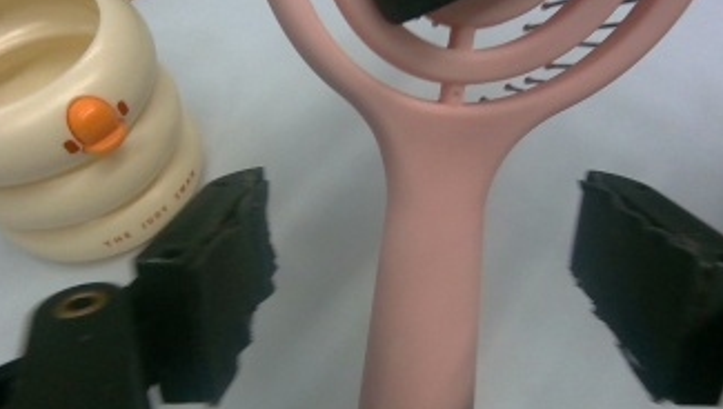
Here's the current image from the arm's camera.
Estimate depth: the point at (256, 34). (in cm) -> 32.6 centimeters.
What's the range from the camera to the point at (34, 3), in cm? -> 20.8 centimeters.
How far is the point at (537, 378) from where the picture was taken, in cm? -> 20.6 centimeters.
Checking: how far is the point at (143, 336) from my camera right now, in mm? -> 73 millimeters.
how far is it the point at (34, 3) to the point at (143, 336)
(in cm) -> 20.3 centimeters.
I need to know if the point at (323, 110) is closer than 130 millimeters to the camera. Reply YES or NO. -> NO.
